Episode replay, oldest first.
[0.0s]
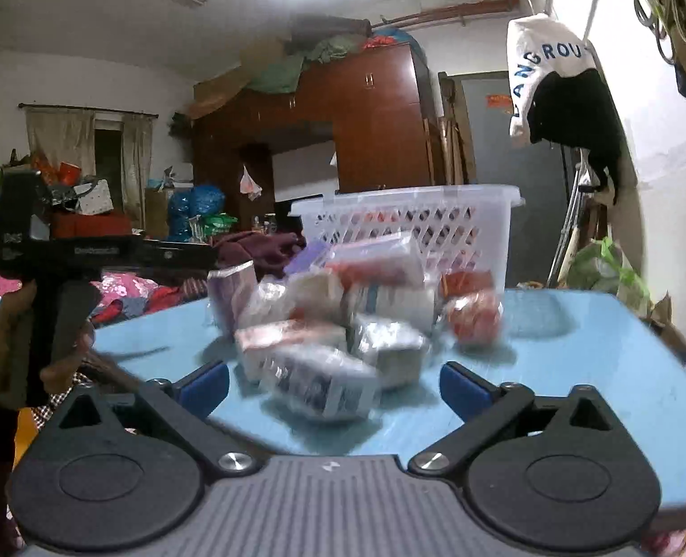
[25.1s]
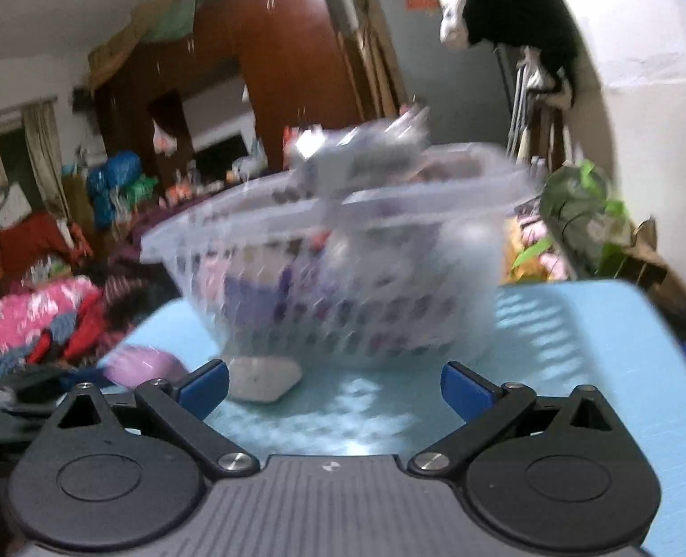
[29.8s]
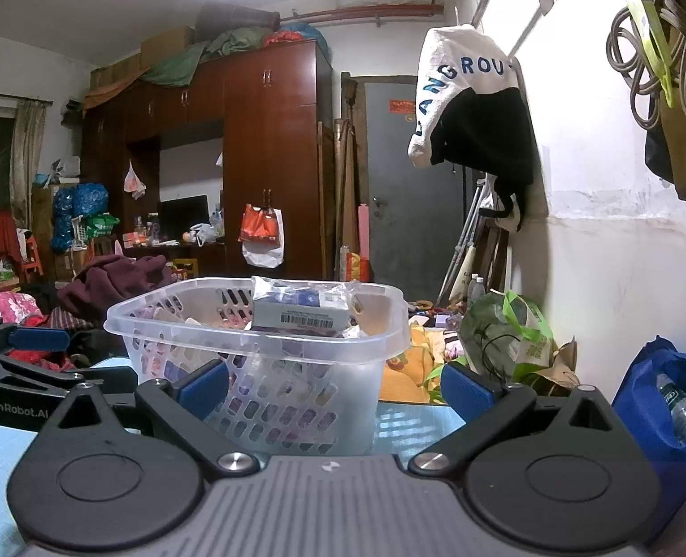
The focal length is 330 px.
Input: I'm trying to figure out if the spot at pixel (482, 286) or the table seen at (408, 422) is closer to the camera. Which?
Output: table seen at (408, 422)
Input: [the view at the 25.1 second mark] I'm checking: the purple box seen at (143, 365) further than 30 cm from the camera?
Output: No.
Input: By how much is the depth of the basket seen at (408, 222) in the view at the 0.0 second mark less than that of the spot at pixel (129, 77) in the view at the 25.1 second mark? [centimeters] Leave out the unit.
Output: 192
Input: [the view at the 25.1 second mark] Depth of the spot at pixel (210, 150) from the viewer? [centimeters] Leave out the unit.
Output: 278
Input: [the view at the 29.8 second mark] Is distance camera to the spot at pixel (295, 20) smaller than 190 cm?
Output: No.
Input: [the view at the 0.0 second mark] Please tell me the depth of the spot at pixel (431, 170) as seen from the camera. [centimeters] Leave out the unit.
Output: 236
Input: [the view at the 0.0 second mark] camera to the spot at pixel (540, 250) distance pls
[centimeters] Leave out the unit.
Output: 233
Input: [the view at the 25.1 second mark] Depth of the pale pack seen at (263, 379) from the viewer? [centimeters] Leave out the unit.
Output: 23
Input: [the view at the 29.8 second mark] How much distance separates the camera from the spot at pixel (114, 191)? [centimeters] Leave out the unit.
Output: 261
